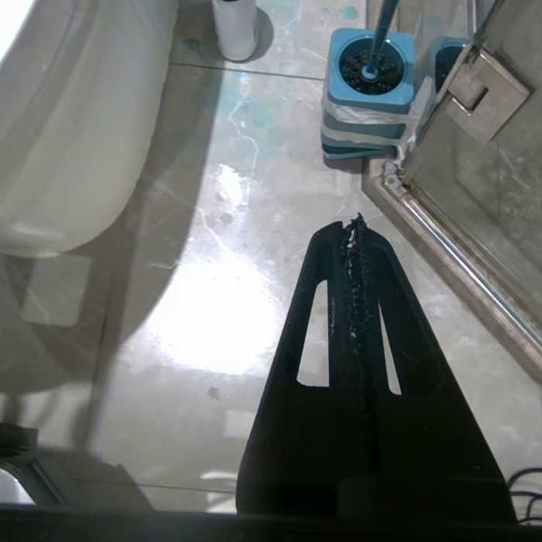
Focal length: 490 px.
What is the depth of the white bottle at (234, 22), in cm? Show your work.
Actual size ≈ 5.9 cm
Edges: (215, 25), (256, 19)
Size in pixels = √((256 − 215)² + (25 − 19)²) = 41 px
Depth = focal length × actual size / size in pixels = 490 × 5.9 / 41 = 70.5 cm
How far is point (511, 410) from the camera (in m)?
0.664
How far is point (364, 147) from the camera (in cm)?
67.5
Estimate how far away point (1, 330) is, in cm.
64.9
